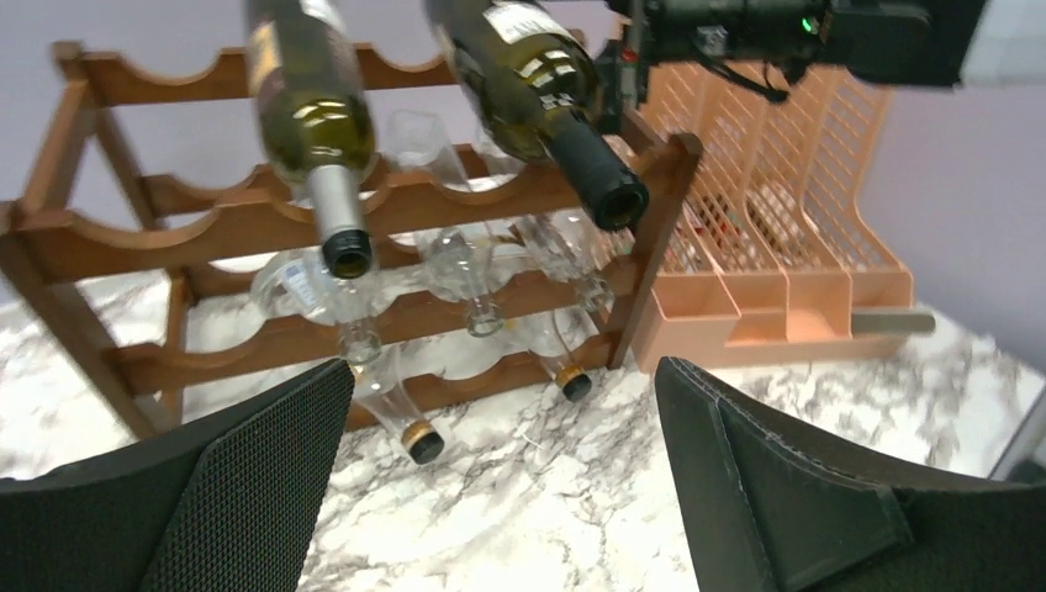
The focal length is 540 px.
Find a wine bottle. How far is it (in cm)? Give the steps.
Pixel: (521, 64)
Opposite edges: (491, 135), (596, 73)
Apparent span = √((596 - 491)² + (135 - 73)²) = 122 px
Physical span ≈ 6.8 cm
Distance = focal length × physical span / apparent span = 540 × 6.8 / 122 = 30.1 cm
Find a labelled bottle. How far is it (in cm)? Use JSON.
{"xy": [379, 394], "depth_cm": 45.0}
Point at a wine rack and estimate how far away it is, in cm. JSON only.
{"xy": [63, 249], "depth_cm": 27.7}
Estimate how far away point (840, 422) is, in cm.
56.2
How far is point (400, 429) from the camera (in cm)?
43.9
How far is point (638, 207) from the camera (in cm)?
24.6
